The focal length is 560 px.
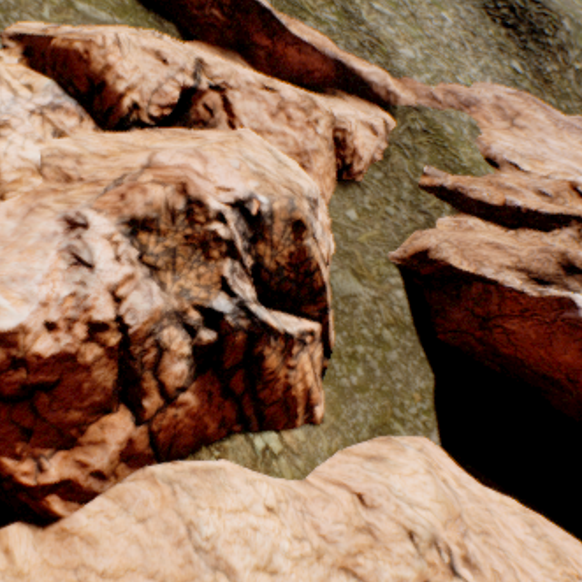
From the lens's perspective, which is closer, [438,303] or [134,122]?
[134,122]

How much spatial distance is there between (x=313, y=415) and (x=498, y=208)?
19.1 meters

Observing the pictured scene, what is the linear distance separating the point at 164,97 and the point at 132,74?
1.70 meters

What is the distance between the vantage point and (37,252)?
14785 millimetres

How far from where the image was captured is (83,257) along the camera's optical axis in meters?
14.8

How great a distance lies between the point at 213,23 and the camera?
31.6 metres

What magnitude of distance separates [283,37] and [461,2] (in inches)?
1162

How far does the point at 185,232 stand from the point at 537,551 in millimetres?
16496

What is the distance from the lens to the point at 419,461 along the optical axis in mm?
21641

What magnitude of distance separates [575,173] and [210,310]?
108ft

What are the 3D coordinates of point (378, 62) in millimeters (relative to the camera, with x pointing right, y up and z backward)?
(5673, 15645, -39473)

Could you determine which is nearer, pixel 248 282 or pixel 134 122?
pixel 248 282

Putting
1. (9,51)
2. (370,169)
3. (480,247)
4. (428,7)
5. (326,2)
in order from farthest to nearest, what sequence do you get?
(428,7) > (326,2) > (370,169) > (480,247) > (9,51)

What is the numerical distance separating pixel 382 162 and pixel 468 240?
7266 millimetres

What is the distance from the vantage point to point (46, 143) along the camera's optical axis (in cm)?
1985

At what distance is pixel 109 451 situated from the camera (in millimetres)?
14601

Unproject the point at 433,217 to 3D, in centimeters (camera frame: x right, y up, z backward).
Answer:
(767, 422, -3339)

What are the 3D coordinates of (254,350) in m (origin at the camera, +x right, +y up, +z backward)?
(-1.24, -1.80, -17.30)

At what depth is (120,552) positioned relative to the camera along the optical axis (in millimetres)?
13713

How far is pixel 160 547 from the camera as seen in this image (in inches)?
558

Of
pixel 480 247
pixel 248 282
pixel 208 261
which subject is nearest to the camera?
pixel 208 261

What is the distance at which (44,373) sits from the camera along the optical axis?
13.4 m
